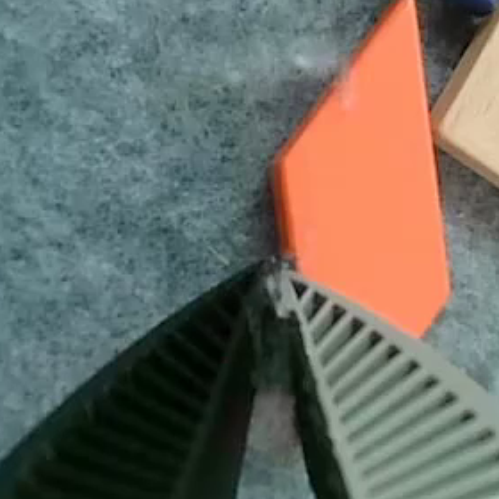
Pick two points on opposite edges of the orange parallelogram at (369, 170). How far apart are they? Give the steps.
Actual span ≈ 2.6 cm
Endpoints: (271, 183), (436, 162)
Span in pixels = √((436 - 271)² + (183 - 162)²) = 166 px
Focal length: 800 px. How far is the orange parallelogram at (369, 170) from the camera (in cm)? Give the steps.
Depth = focal length × actual span / span in pixels = 800 × 2.6 / 166 = 12.5 cm
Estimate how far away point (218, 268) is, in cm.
12.5
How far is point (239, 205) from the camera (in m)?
0.126
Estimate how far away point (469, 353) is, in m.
0.136
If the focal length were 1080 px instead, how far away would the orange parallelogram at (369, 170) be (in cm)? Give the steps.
Depth = focal length × actual span / span in pixels = 1080 × 2.6 / 166 = 16.9 cm
